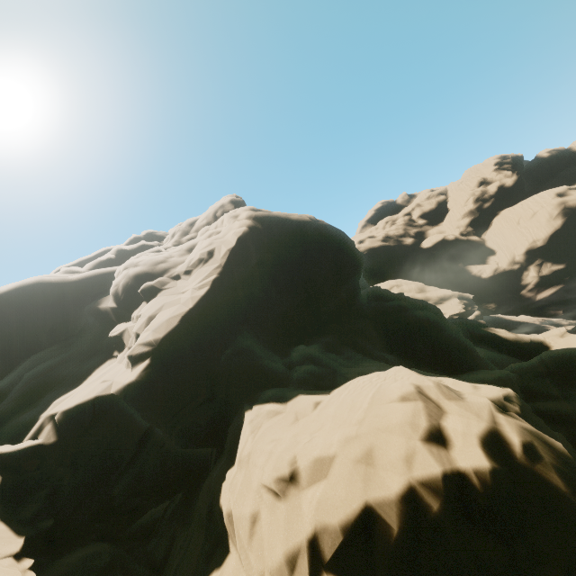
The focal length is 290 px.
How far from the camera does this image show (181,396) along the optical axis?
1148 centimetres

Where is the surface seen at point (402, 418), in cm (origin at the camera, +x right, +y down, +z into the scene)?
(285, 325, 714)

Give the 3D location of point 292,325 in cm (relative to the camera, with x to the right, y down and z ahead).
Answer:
(26, 241, 1855)

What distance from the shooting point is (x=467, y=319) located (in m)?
34.8

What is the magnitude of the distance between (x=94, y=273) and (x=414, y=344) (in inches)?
1050

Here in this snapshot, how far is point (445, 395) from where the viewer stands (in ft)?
25.7

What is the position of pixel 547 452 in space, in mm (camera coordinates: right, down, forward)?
(5631, 3562, 6246)

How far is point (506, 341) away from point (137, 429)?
34791 millimetres

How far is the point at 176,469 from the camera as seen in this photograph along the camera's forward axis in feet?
34.6

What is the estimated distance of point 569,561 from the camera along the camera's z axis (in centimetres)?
486

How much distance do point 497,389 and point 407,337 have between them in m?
11.4

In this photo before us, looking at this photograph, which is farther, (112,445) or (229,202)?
(229,202)

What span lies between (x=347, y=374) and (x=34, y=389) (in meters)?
16.4

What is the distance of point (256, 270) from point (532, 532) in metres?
17.0

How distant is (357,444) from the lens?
22.8 feet

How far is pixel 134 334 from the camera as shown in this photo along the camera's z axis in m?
14.7

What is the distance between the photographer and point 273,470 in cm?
689

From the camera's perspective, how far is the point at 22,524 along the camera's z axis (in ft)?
29.5

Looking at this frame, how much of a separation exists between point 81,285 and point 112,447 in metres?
17.9

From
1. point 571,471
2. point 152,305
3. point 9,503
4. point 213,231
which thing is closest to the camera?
point 571,471

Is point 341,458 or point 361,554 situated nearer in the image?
point 361,554

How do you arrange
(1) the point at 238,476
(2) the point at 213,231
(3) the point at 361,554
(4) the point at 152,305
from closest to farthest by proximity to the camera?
1. (3) the point at 361,554
2. (1) the point at 238,476
3. (4) the point at 152,305
4. (2) the point at 213,231

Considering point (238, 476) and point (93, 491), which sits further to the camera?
point (93, 491)
